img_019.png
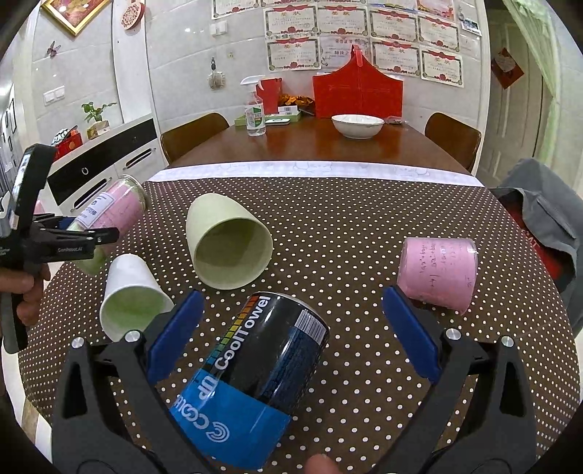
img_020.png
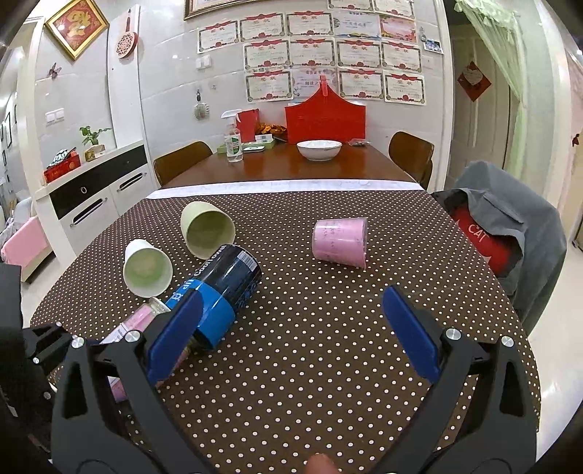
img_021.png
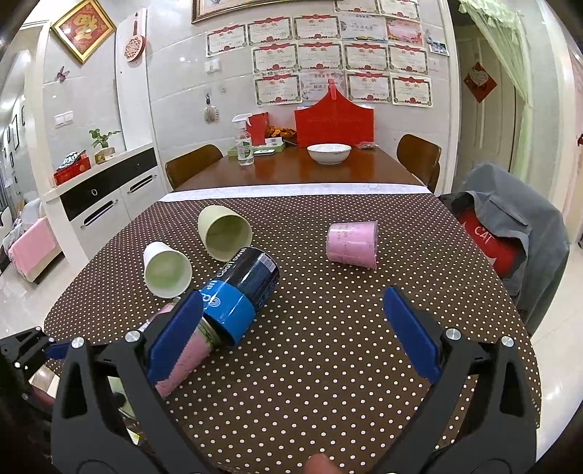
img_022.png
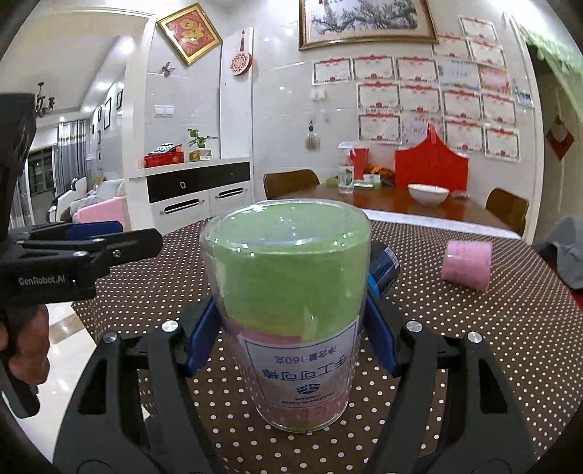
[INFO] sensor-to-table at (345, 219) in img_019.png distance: 30.1 centimeters.
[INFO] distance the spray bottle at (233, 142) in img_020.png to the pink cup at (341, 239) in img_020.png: 72.3 centimeters.
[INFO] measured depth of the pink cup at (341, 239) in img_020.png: 27.3 centimeters.
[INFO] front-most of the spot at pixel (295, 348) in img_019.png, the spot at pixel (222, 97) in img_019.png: The spot at pixel (295, 348) in img_019.png.
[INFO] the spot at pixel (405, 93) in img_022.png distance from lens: 105.6 centimeters.
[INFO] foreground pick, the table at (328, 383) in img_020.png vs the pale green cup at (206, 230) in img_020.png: The table.
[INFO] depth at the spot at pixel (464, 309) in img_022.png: 19.1 centimeters.
